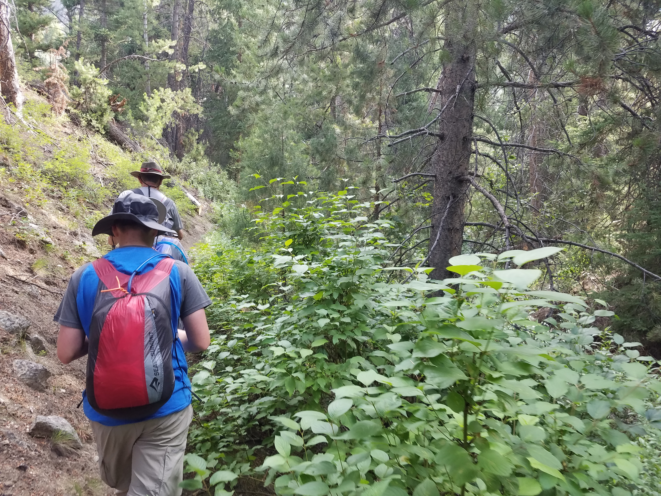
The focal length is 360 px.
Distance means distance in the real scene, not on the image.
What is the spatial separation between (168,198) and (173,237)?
0.63 m

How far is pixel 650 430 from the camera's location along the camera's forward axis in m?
1.49

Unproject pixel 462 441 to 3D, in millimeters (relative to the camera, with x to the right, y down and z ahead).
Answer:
(410, 604, 1122)

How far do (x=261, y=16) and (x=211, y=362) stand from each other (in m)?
14.3

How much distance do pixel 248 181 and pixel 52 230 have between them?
3692 millimetres

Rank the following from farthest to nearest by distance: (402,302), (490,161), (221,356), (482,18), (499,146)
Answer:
(490,161) → (499,146) → (482,18) → (221,356) → (402,302)

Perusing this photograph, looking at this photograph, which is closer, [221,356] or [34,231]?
[221,356]

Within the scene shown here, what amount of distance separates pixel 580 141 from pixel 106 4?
2844 centimetres

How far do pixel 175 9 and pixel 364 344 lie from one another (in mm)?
21634

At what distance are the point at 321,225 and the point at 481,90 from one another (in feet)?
7.15

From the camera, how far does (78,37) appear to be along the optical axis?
760 inches

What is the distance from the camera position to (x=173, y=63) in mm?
17000

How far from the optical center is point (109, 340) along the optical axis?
1480 mm

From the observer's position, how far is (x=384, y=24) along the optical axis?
3764mm

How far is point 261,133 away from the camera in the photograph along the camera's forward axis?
7848 mm

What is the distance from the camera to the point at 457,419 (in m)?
1.21

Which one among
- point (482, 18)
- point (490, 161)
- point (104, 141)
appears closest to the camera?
point (482, 18)

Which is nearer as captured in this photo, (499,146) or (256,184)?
(499,146)

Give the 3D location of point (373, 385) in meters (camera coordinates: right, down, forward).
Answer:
(0.24, 0.77, 2.03)

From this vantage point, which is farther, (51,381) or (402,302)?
(51,381)

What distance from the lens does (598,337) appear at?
5.44 m

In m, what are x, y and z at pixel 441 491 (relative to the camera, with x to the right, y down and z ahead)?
(0.34, 0.75, 1.11)

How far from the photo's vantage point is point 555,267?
17.3ft
